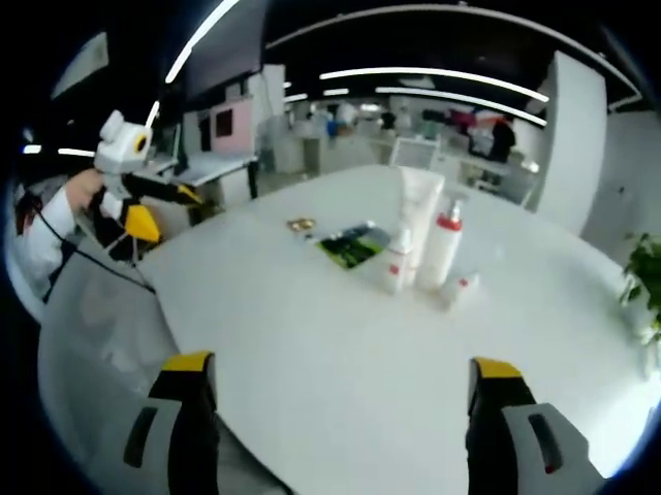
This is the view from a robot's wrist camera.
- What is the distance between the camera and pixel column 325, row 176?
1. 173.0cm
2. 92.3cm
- 2.
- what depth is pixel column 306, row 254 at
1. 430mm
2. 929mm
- 1.
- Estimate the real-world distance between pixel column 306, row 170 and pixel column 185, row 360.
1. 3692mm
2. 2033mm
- 1.
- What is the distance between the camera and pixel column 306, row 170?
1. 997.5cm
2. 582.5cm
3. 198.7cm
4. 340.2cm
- 4.
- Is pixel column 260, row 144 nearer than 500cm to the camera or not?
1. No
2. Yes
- 2.
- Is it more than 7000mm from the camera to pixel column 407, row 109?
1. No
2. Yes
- 1.
